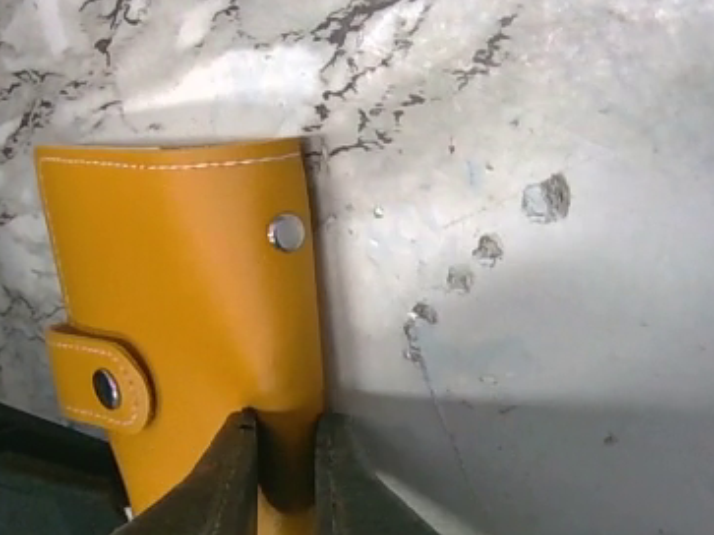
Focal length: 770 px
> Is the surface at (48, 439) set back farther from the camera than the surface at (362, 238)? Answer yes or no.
Yes
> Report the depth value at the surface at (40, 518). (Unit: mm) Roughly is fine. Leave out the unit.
173
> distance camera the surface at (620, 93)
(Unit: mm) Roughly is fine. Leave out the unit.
103
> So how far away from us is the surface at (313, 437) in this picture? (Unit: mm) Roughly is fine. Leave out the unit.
147
